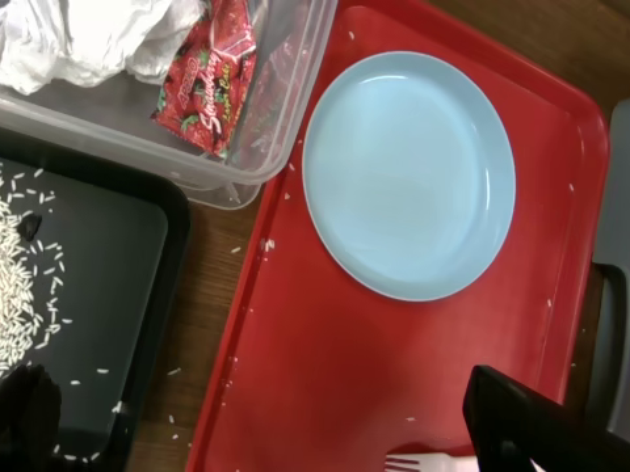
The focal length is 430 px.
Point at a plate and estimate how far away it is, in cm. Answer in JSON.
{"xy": [408, 172], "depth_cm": 33.2}
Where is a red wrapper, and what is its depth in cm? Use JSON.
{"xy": [210, 72], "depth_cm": 27.3}
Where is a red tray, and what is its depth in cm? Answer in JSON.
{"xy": [344, 365], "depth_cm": 31.0}
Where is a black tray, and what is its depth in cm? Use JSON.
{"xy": [120, 220], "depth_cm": 26.8}
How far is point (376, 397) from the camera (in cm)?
31.7
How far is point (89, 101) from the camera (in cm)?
26.1
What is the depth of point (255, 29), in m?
0.285
